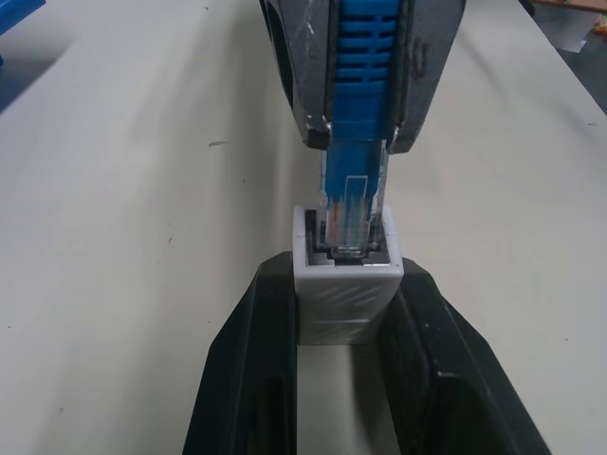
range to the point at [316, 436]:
3 in
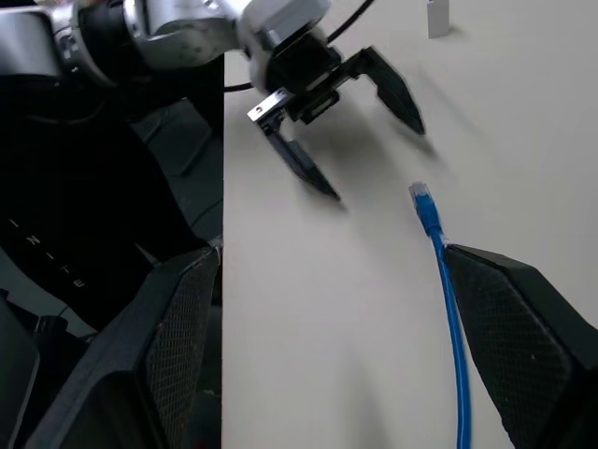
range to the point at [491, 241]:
8 in
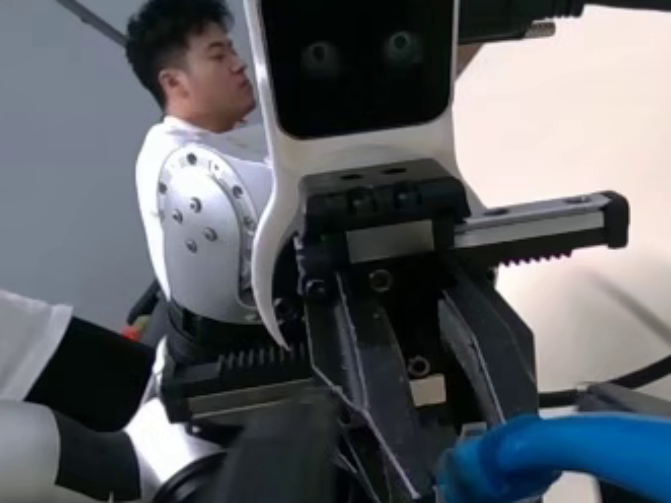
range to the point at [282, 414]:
3 in
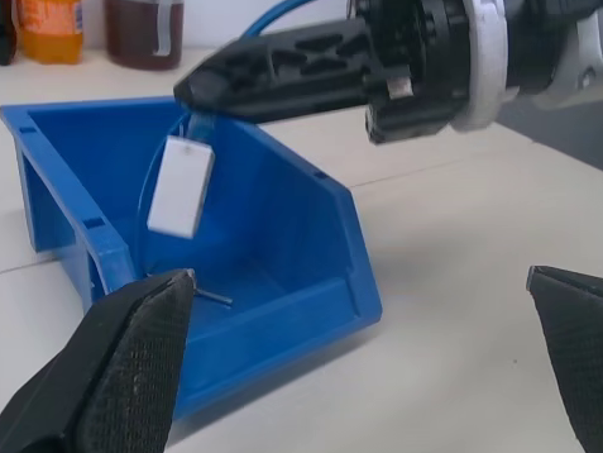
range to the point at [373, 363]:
10 in
